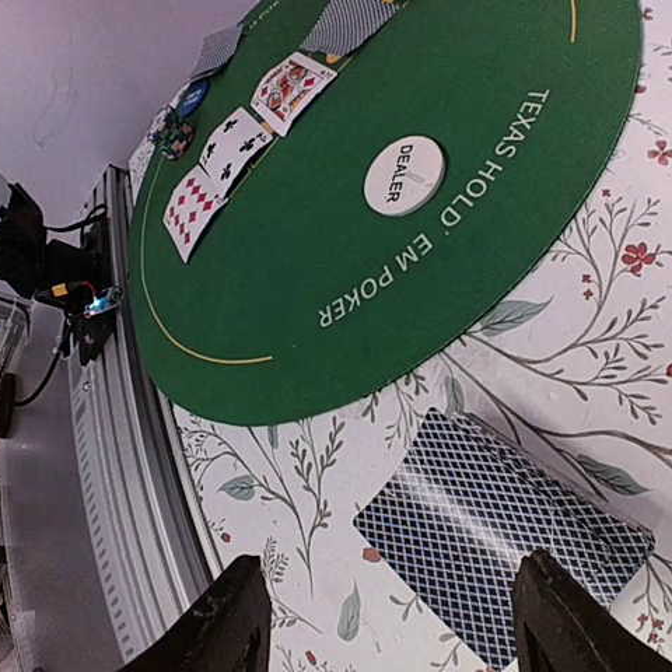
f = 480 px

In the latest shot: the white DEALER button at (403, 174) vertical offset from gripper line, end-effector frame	6 centimetres up
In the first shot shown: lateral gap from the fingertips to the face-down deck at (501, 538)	4 centimetres to the right
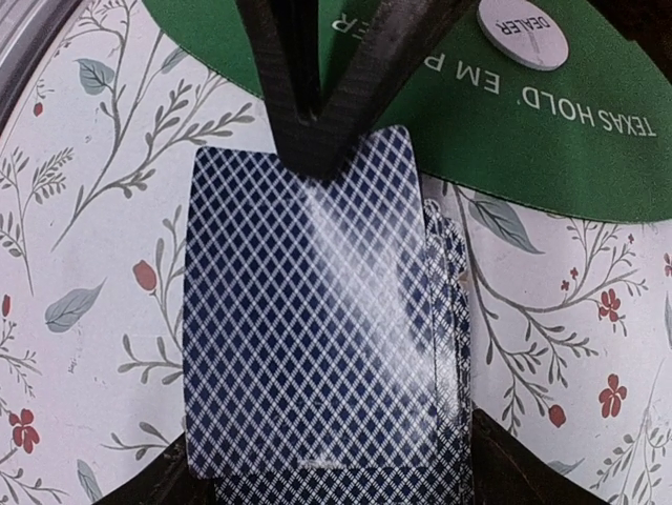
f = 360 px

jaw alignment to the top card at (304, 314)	1 centimetre to the left and 4 centimetres up
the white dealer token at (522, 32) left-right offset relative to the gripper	8 centimetres to the right
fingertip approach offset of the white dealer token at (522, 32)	9 centimetres
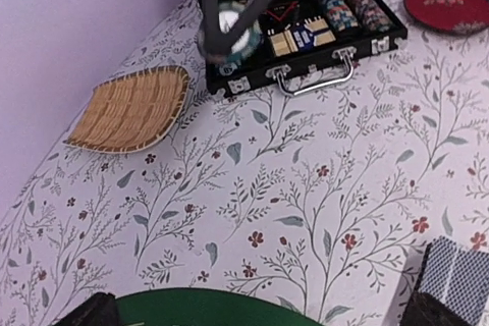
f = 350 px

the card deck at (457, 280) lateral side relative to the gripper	right
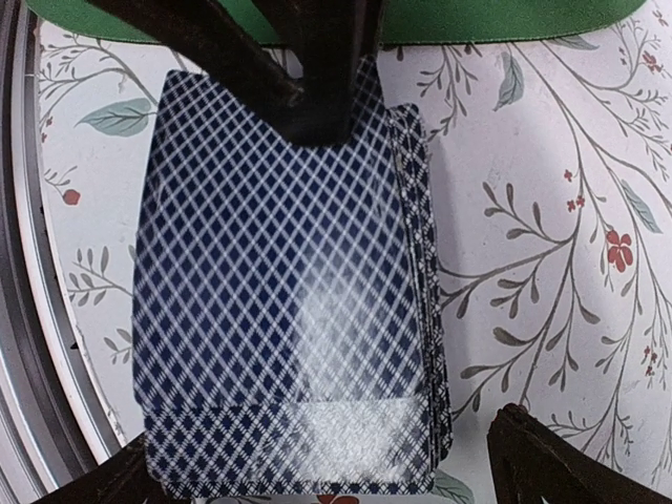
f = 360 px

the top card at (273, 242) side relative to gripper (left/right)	left
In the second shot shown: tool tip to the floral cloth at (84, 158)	13 centimetres
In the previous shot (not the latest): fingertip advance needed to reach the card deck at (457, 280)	11 centimetres
